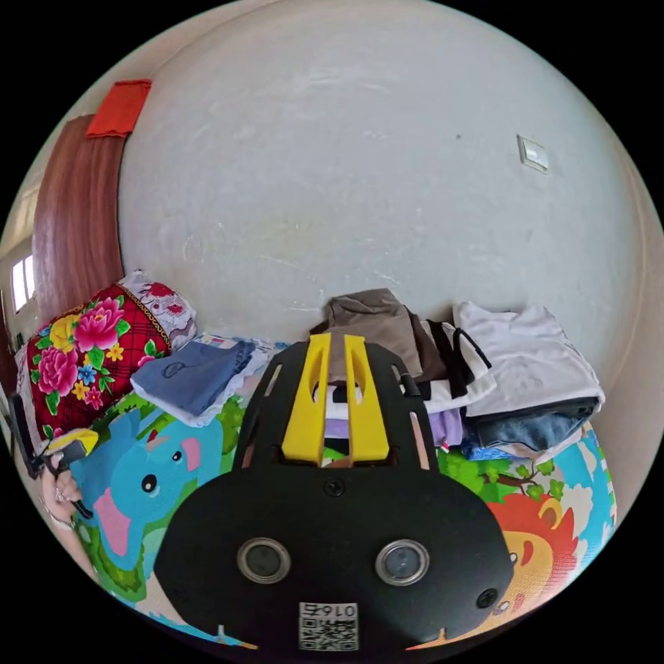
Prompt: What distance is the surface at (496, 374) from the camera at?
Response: Somewhere near 10 in.

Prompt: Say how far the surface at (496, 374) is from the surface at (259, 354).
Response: Approximately 24 in.

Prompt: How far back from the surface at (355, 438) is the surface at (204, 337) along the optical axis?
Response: The gap is 26 in.

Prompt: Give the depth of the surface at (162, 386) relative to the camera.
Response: That's 17 in.

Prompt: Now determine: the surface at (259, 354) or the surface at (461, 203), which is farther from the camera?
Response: It would be the surface at (259, 354).

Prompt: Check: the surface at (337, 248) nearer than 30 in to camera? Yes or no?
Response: Yes

